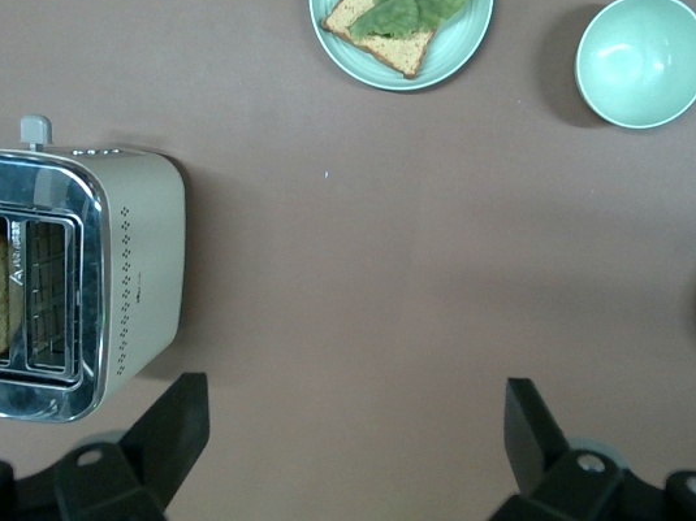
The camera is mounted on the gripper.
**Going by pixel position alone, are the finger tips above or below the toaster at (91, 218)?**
The finger tips appear below the toaster at (91, 218) in the image.

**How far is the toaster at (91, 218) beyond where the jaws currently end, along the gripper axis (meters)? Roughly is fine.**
Looks like 0.27 meters.

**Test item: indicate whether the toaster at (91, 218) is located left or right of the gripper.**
I'd say left.

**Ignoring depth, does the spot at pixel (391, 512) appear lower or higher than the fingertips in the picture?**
In the picture, the spot at pixel (391, 512) appears lower than the fingertips.

